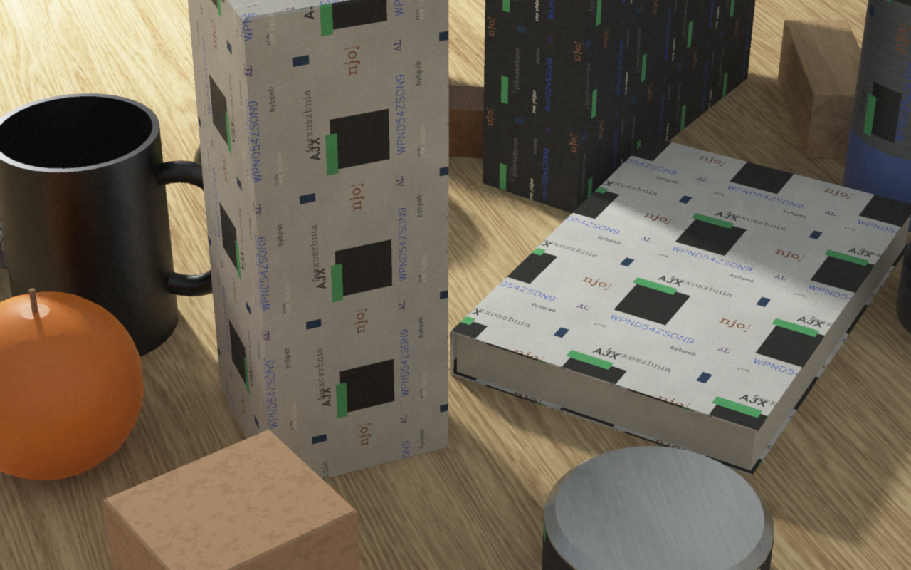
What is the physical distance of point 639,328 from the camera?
0.770 metres

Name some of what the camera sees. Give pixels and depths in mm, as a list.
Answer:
- book (687, 301): 788 mm

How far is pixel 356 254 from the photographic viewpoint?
667mm

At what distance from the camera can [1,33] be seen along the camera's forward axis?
3.557 feet

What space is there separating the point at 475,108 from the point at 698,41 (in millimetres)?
130

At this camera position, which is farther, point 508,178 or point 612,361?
point 508,178

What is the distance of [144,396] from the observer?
2.514ft

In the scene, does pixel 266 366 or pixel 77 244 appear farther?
pixel 77 244

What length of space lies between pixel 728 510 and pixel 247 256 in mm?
204

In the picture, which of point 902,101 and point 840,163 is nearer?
point 902,101

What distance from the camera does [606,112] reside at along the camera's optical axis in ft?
2.921

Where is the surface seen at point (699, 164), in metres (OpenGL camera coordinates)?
(0.125, 0.062, -0.896)

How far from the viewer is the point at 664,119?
3.124 ft

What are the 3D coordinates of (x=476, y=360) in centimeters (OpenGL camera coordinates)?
(0.9, -3.3, -77.2)

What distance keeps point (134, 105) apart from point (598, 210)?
0.230 meters

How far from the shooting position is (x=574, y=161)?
2.897ft

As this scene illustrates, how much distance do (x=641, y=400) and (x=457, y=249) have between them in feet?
0.559

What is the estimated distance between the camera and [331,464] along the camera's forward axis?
0.715 metres
